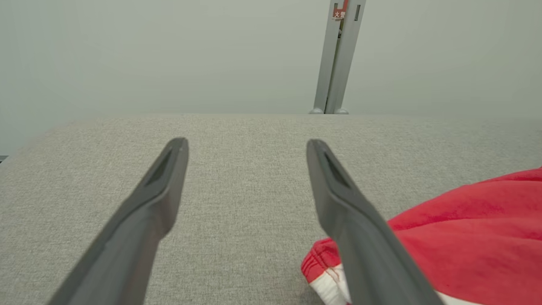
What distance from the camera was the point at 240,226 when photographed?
0.267 metres

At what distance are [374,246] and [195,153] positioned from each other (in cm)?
30.4

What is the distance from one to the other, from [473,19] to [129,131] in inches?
31.83

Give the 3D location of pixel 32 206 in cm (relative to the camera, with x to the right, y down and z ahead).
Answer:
(-23.6, 5.4, 26.8)

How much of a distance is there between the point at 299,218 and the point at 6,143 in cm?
90.5

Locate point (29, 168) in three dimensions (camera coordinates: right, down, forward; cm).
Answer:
(-28.7, 2.0, 32.1)

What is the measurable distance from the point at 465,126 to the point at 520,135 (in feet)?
0.244

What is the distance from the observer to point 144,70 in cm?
68.8

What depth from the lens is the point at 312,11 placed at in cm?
66.7

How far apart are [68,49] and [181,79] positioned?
0.276 metres

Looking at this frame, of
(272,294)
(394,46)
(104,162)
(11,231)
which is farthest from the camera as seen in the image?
(394,46)

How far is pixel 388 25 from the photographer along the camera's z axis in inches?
27.87

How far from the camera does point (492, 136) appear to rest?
0.459 meters

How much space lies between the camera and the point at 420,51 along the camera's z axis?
75.1 centimetres

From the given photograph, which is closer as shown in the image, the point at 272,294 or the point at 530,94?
the point at 272,294

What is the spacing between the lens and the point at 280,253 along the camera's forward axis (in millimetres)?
249

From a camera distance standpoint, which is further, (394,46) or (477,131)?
(394,46)

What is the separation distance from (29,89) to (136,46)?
12.35 inches

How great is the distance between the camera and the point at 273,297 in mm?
220

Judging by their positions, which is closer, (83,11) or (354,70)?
(83,11)

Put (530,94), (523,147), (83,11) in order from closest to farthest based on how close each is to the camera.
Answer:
(523,147)
(83,11)
(530,94)

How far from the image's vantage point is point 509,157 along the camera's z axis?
407 mm

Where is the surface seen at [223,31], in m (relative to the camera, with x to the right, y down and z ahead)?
(-0.109, -0.283, 0.664)
